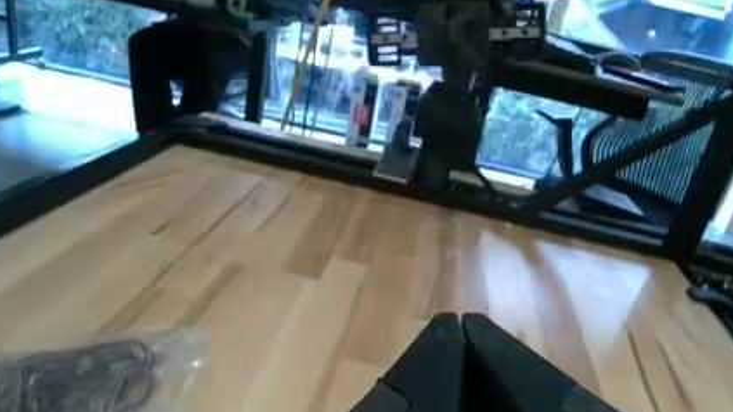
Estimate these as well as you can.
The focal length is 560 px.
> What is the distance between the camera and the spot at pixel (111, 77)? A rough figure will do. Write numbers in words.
three hundred sixty centimetres
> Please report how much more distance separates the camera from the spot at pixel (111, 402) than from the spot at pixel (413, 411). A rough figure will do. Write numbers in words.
twenty-seven centimetres
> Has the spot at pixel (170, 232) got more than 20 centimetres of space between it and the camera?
yep
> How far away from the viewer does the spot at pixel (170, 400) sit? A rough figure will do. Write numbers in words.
thirty-six centimetres
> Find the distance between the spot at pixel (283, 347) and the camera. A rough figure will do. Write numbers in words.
forty-three centimetres
